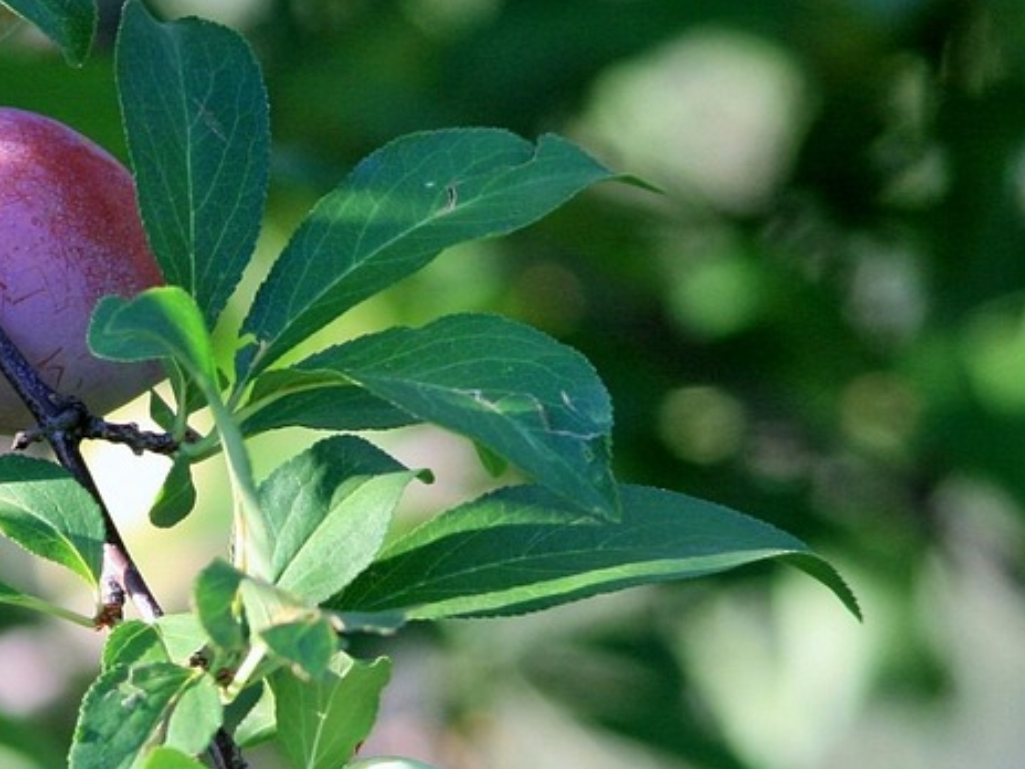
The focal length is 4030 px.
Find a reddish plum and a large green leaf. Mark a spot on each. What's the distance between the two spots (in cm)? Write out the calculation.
Reddish plum: at (25, 257), depth ~ 45.7 cm
Large green leaf: at (568, 555), depth ~ 42.6 cm
Offset in the image plane ~ 6.5 cm
Depth offset = 45.7 - 42.6 = 3.1 cm
Total distance = sqrt(offset in the image plane**2 + depth offset**2) = sqrt(6.5**2 + 3.1**2) = 7.2 cm
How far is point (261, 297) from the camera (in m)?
0.441
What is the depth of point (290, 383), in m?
0.437
